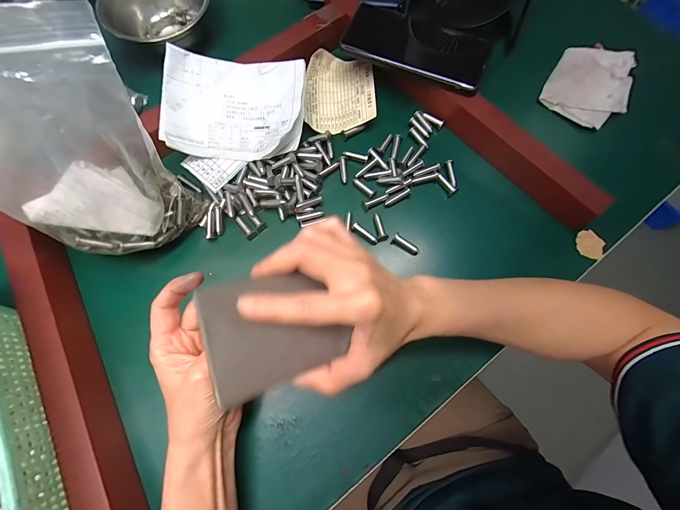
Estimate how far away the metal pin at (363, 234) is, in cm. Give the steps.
Edge pixels: (352, 224), (376, 244)
Actual span ~ 3.3 cm
Apparent span = sqrt((376 - 352)**2 + (244 - 224)**2) = 31 px
Focal length ~ 300 px
Distance = focal length * actual span / apparent span = 300 * 3.3 / 31 = 31.9 cm
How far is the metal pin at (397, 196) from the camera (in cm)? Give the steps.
Edge pixels: (384, 206), (410, 189)
Actual span ~ 3.3 cm
Apparent span = sqrt((410 - 384)**2 + (206 - 189)**2) = 31 px
Distance = focal length * actual span / apparent span = 300 * 3.3 / 31 = 31.9 cm
